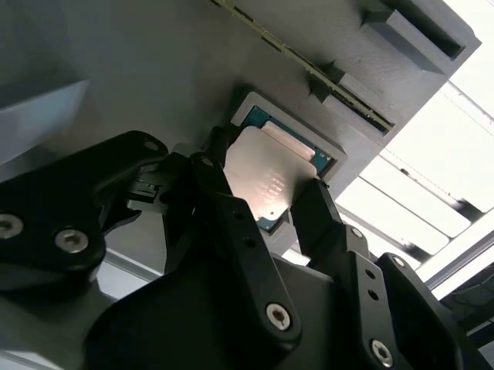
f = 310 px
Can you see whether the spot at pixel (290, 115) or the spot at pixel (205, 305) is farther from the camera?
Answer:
the spot at pixel (290, 115)
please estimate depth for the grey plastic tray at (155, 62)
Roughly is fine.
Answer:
approximately 14 cm
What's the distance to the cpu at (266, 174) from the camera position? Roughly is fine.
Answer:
approximately 15 cm
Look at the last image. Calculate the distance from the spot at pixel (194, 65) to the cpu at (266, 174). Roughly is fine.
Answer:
approximately 6 cm
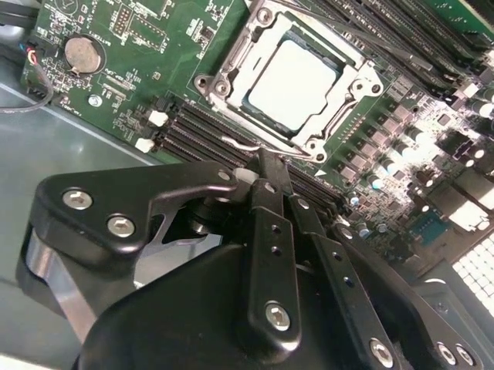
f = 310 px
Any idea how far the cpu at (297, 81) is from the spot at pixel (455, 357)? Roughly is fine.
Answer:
approximately 15 cm
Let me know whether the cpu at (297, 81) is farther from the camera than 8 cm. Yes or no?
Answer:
yes
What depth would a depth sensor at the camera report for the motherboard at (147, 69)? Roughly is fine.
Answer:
approximately 19 cm
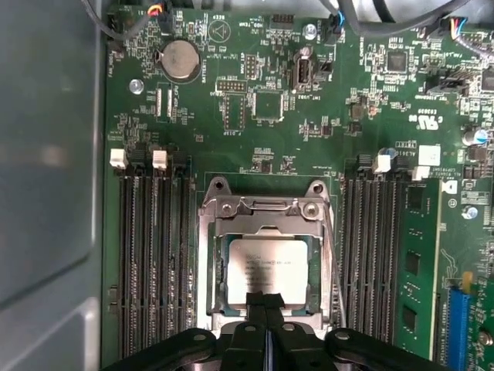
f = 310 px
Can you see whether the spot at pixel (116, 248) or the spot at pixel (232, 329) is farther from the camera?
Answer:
the spot at pixel (116, 248)
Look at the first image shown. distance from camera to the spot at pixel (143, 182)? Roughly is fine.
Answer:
approximately 10 cm
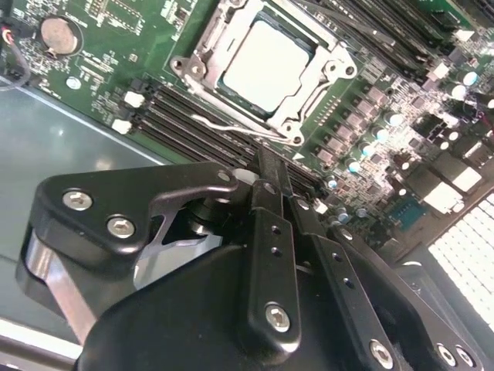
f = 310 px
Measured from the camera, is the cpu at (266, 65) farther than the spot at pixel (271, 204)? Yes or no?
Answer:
yes
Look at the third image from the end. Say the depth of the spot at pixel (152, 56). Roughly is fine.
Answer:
approximately 18 cm
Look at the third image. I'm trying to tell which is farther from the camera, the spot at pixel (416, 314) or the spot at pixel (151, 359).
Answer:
the spot at pixel (416, 314)
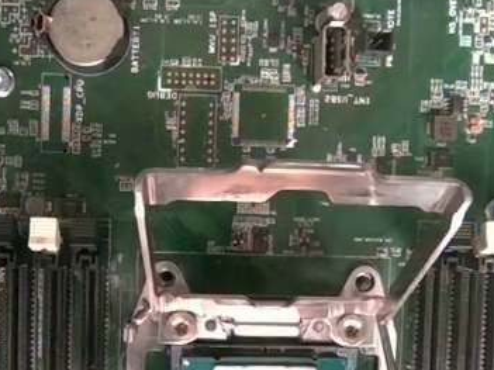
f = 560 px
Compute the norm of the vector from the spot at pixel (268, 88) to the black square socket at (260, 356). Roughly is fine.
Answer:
approximately 7 cm
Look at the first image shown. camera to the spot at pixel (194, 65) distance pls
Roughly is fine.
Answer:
approximately 14 cm
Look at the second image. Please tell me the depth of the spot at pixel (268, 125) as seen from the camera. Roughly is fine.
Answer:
approximately 20 cm
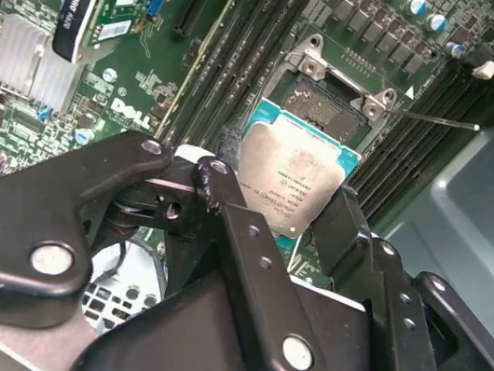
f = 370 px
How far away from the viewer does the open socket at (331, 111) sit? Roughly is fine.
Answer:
approximately 23 cm
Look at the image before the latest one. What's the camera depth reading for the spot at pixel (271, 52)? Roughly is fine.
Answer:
approximately 16 cm
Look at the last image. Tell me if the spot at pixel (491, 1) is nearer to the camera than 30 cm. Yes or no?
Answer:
yes
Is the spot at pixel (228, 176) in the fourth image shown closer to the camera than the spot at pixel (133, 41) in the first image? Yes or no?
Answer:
yes
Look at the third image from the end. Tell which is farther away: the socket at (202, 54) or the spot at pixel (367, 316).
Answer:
the socket at (202, 54)
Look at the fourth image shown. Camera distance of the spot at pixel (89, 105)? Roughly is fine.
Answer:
approximately 21 cm
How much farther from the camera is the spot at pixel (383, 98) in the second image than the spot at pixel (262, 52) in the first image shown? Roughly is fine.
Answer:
6 cm
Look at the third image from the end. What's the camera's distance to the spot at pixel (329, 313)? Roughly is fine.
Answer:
approximately 8 cm
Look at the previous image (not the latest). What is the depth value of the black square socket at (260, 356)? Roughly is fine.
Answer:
approximately 15 cm
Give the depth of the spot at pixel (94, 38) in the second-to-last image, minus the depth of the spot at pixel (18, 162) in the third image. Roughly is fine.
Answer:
5 cm
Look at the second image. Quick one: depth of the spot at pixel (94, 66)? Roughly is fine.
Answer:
approximately 18 cm
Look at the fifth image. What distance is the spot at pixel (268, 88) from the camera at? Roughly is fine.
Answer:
approximately 16 cm
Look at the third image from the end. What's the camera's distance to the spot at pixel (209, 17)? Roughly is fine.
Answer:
approximately 18 cm
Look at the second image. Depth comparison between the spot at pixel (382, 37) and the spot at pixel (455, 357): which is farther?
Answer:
the spot at pixel (382, 37)
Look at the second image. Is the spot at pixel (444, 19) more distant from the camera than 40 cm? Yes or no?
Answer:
no
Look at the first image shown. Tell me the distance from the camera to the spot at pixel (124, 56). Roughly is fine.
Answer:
approximately 14 cm
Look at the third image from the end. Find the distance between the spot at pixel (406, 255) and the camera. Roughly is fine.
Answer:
approximately 23 cm
